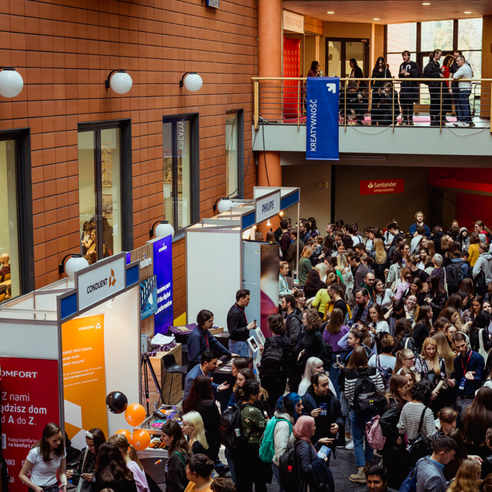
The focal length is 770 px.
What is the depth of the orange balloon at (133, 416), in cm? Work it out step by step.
Endpoints: (135, 403), (135, 426)
Physical size ≈ 24.6 cm
Size in pixels = 426 - 403 = 23 px
Depth = focal length × physical size / size in pixels = 770 × 24.6 / 23 = 823.6 cm
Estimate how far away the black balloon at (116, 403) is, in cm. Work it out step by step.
Endpoints: (116, 390), (116, 413)
Physical size ≈ 23.6 cm
Size in pixels = 413 - 390 = 23 px
Depth = focal length × physical size / size in pixels = 770 × 23.6 / 23 = 790.1 cm
